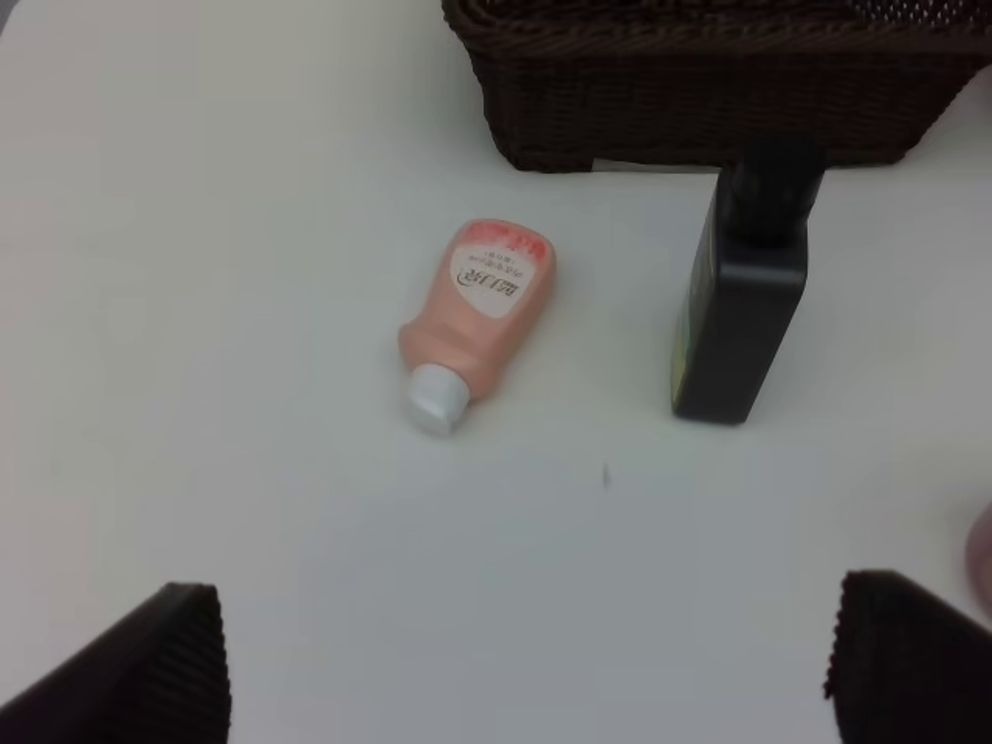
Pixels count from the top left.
gripper to the pink tube at (x=478, y=316): go left or go right? Left.
gripper to the pump bottle at (x=741, y=304): go left or go right? Right.
Distance the end effector must still advance to come level with the pump bottle at (x=741, y=304)? 0.236 m.
Please report the distance between the lens and the pink tube at (x=478, y=316). 0.427 m.
